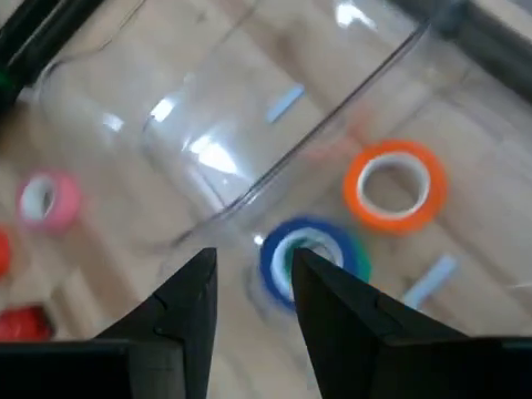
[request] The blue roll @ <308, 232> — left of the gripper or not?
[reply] no
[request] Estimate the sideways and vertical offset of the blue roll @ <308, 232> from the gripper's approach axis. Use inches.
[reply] right 1.6 / down 1.7
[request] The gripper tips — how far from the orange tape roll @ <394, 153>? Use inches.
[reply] 6.7
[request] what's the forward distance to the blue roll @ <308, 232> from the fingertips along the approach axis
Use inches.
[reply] 4.3
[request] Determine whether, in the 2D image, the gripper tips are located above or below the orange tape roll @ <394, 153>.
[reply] below
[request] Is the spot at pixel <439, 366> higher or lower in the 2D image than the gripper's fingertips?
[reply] lower
